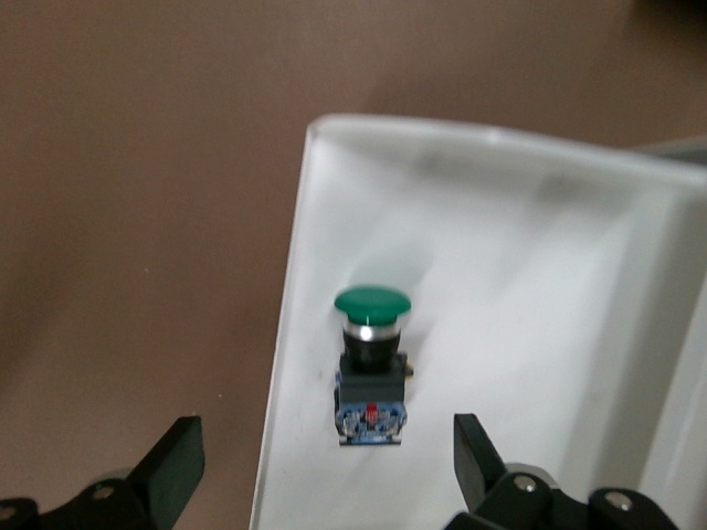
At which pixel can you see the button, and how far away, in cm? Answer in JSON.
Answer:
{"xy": [372, 353], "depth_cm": 22.8}

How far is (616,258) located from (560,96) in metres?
0.123

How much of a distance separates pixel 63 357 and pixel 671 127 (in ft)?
1.567

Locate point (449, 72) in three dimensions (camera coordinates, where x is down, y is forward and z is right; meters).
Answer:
(-0.134, 0.293, 0.064)

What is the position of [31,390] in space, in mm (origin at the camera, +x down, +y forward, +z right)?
(93, 319, -245)

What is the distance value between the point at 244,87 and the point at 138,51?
71 millimetres

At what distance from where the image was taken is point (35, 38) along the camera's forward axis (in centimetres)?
27.0

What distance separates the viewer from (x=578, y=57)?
0.967 feet

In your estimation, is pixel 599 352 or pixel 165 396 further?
pixel 165 396

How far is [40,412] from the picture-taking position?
323 mm

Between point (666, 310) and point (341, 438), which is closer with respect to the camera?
point (341, 438)

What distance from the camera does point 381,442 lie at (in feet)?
0.793

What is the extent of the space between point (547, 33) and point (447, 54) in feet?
0.231

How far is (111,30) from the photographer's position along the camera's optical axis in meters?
0.274

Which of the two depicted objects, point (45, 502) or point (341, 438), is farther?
point (45, 502)

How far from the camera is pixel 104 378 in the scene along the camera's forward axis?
320 millimetres

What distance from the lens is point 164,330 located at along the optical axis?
315 millimetres

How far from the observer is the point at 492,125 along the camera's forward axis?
11.86 inches
